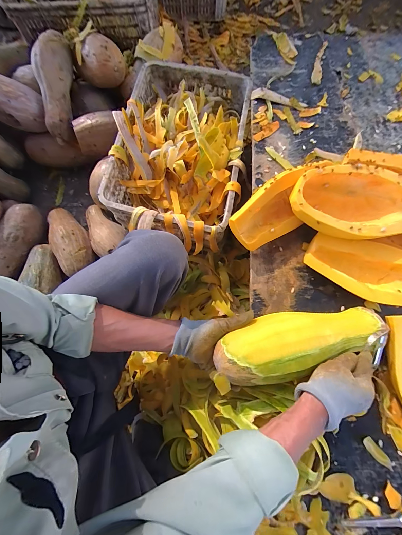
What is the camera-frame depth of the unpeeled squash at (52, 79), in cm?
70.9
